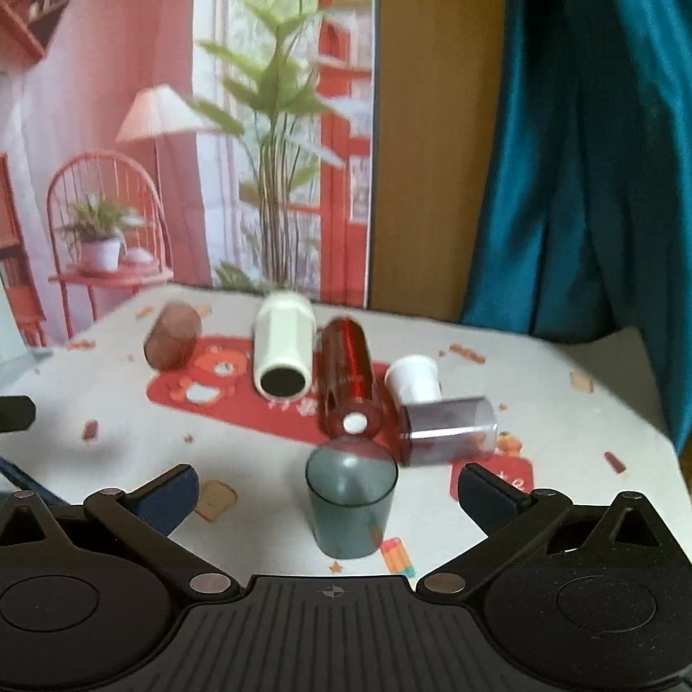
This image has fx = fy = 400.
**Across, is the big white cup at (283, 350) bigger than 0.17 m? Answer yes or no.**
No.

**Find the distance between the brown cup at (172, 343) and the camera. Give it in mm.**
Around 513 mm.

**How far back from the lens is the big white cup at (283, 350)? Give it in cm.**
Around 46.0 cm.

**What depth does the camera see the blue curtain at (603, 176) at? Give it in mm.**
Around 369 mm.

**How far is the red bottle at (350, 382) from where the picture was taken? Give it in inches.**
Around 17.1 in.

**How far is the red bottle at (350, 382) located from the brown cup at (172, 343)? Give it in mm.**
Around 256 mm.

